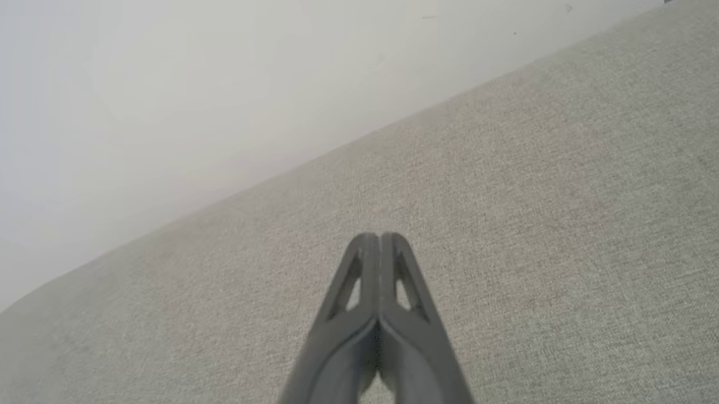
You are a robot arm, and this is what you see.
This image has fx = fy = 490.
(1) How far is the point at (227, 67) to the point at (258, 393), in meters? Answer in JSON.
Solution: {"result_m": 0.466}
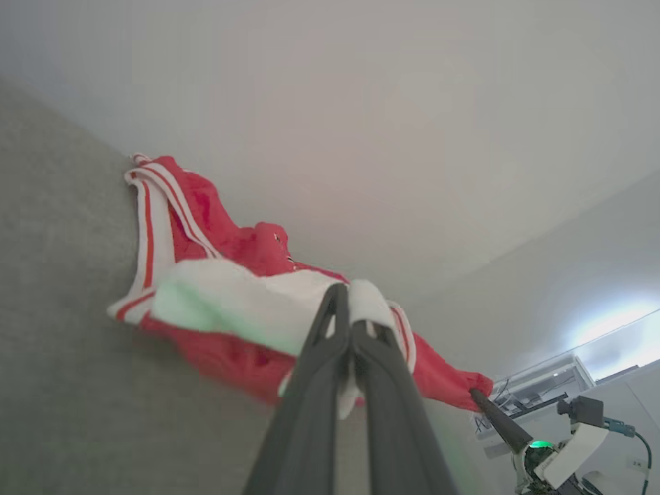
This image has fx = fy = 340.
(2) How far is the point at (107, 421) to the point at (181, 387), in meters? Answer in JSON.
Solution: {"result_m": 0.040}
